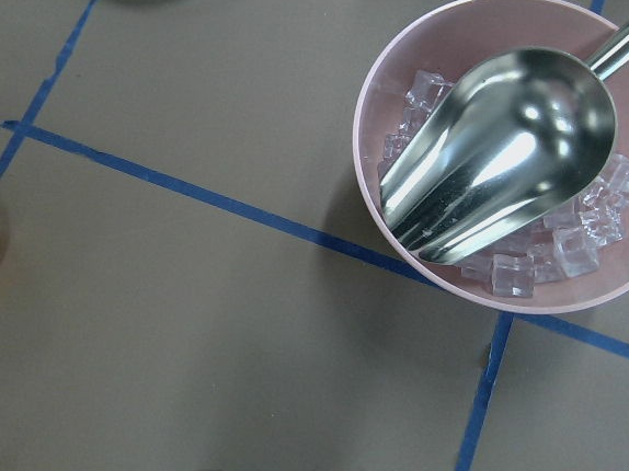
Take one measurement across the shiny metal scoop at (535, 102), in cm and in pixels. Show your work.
Actual size ≈ 9.3 cm
Endpoints: (508, 53), (582, 188)
Apparent size = √((582 - 508)² + (188 - 53)²) = 154 px
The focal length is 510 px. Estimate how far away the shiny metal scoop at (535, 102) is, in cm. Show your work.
Distance from the camera = focal length · actual size / apparent size = 510 · 9.3 / 154 = 30.8 cm
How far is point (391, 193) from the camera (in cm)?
32.2
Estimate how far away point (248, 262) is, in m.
0.378
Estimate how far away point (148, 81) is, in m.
0.416
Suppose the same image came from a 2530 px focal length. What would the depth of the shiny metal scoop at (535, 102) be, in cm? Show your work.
Distance from the camera = focal length · actual size / apparent size = 2530 · 9.3 / 154 = 152.8 cm
